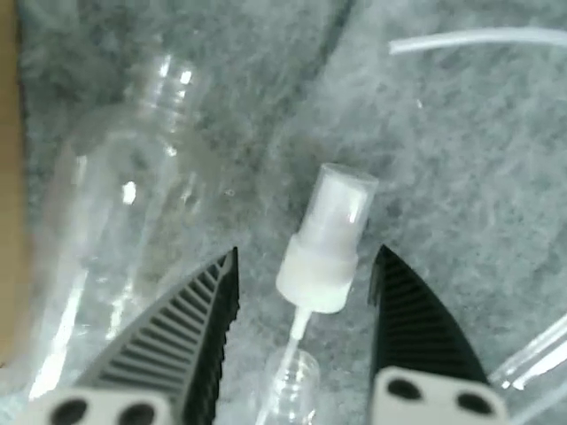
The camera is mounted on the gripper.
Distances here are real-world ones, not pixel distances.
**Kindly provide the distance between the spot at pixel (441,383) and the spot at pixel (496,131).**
approx. 79 millimeters

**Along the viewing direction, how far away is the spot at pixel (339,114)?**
approx. 118 millimeters

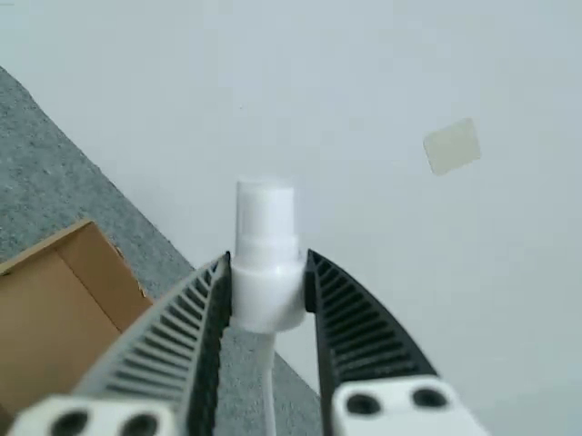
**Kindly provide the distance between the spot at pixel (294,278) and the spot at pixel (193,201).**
approx. 397 millimeters

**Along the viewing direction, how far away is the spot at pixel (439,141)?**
approx. 457 millimeters

